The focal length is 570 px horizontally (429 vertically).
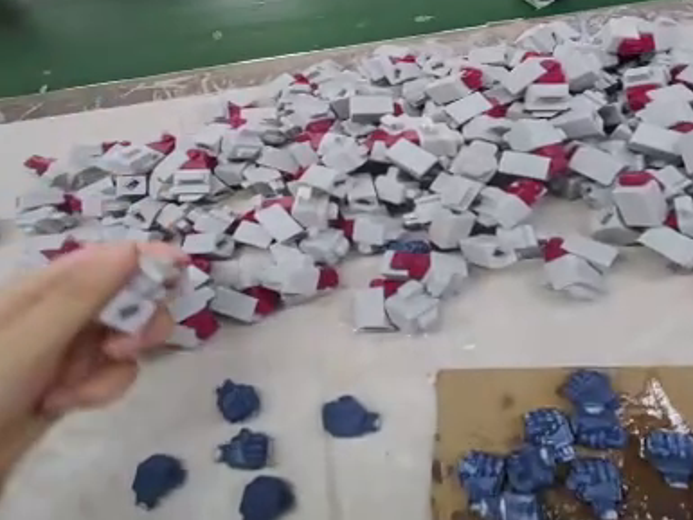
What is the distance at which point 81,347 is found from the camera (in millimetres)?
217

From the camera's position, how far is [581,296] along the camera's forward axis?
26.0cm

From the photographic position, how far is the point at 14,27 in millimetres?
583

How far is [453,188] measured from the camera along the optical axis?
0.916 feet

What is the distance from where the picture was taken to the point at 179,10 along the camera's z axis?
52.6 centimetres

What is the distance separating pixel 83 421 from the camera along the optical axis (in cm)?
30.7

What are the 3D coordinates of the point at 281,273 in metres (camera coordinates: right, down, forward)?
(-0.029, 0.006, 0.278)

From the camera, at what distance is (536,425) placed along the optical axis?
246 millimetres

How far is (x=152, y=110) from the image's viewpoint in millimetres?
386

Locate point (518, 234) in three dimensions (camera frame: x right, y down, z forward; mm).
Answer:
(83, -17, 275)

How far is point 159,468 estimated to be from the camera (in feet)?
0.932

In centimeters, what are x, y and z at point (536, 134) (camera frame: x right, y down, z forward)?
(9.2, -7.9, 26.0)

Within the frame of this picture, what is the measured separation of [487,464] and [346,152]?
7.15 inches
